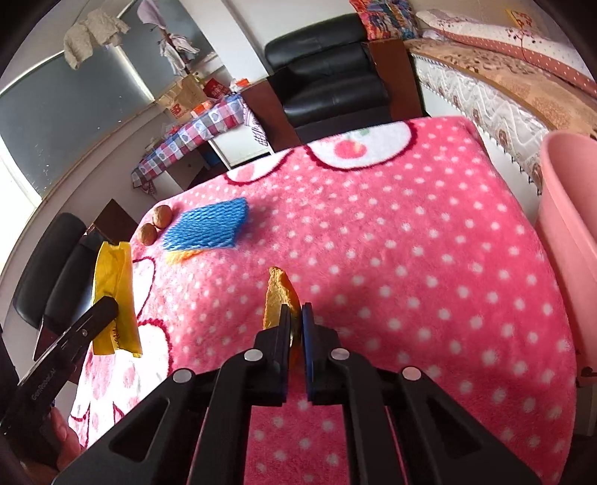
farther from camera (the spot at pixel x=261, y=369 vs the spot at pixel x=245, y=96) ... the spot at pixel x=245, y=96
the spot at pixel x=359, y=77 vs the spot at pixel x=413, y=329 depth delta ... 31.9 inches
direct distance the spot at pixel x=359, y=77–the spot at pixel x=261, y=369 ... 52.0 inches
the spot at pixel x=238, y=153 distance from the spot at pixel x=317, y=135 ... 22.6 inches
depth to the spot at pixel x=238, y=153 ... 56.3 inches
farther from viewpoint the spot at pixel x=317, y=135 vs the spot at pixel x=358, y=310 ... the spot at pixel x=317, y=135
